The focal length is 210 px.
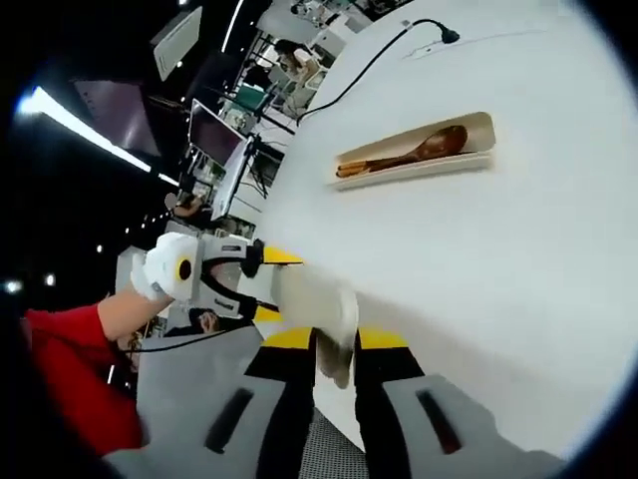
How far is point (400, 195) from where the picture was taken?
0.23 metres

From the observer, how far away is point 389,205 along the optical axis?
0.23 metres

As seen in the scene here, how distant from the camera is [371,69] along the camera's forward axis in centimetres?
39.2

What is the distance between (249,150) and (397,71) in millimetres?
475

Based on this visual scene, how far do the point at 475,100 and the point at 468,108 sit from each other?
0.65 inches

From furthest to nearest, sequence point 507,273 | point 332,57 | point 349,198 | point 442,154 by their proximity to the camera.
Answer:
1. point 332,57
2. point 349,198
3. point 442,154
4. point 507,273

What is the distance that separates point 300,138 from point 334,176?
0.991 ft

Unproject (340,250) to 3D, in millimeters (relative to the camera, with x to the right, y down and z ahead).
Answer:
(13, 23, 274)

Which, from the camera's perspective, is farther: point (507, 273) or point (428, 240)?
point (428, 240)

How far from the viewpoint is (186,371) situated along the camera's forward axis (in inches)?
9.36

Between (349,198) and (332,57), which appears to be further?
(332,57)

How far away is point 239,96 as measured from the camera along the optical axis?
1.47m

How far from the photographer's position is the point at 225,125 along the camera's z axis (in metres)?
0.53

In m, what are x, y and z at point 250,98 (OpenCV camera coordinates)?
(-0.714, -1.213, 1.515)

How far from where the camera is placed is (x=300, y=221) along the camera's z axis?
39.0 cm

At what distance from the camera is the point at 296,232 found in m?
0.39

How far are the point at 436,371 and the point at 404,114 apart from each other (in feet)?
1.03
